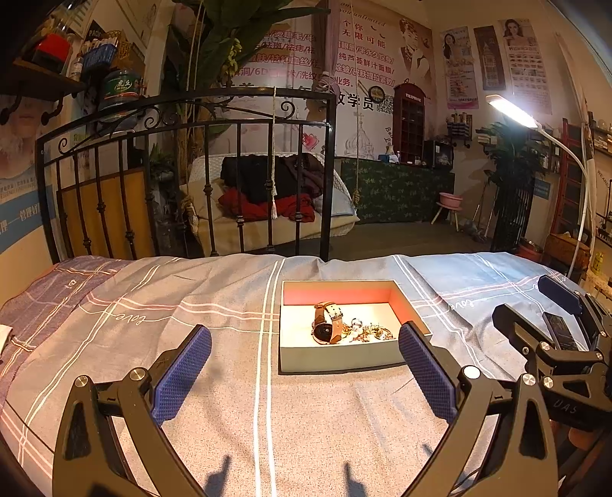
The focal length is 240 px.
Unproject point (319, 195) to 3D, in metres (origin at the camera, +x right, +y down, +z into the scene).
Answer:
(0.101, -0.444, 1.623)

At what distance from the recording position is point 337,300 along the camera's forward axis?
401 mm

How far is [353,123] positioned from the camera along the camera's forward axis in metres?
2.503

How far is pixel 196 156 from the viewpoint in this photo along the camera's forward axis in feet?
5.508

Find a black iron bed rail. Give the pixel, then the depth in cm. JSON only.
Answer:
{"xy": [183, 126], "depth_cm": 62.7}

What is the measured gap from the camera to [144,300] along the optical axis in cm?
35.8

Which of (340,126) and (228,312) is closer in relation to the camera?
(228,312)

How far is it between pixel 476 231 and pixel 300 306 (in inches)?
115.16

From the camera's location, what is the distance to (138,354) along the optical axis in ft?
0.806

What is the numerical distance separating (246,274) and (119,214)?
62.9cm

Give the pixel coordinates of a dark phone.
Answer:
[559, 330]

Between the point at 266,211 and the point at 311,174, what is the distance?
50.3 cm

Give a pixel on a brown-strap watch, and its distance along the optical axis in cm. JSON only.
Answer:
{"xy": [325, 323], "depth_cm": 32.2}

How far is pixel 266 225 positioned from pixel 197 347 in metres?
1.283

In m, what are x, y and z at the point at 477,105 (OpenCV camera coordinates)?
(2.327, -2.067, 2.019)

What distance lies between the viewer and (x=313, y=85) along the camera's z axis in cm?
210.4

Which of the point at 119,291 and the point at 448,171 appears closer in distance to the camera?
the point at 119,291

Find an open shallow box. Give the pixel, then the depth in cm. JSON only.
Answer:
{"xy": [340, 359], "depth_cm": 26.3}

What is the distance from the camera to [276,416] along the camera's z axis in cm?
20.2

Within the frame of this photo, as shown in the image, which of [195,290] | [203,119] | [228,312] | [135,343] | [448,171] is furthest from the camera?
[448,171]

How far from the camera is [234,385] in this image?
9.20 inches
